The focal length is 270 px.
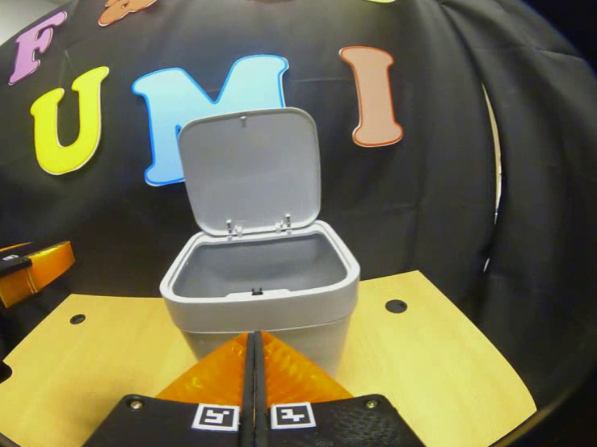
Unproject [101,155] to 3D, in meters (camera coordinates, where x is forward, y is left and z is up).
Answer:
(0.450, 0.448, 0.186)

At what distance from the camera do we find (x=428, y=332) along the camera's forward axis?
42.9 cm

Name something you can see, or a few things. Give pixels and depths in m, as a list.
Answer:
- bin [259,307]: 0.203 m
- bench [90,363]: 0.324 m

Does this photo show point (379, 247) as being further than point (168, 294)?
Yes

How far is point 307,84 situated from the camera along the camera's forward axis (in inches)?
19.15

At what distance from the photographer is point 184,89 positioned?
1.425ft

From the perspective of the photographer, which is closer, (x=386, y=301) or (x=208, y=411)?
(x=208, y=411)

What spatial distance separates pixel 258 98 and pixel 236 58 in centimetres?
12.7

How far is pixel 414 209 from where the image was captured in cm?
62.8

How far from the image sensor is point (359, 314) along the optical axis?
52.9cm

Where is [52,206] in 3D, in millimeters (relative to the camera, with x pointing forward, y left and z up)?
(458, 659, 55)

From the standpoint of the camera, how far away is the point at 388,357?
0.383 metres

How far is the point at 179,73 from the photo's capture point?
0.423 metres

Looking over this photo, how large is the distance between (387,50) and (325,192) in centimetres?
46.1

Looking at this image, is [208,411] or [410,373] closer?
[208,411]

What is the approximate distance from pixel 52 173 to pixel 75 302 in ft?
1.484

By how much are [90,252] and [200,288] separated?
1.495ft

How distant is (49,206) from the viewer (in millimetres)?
456
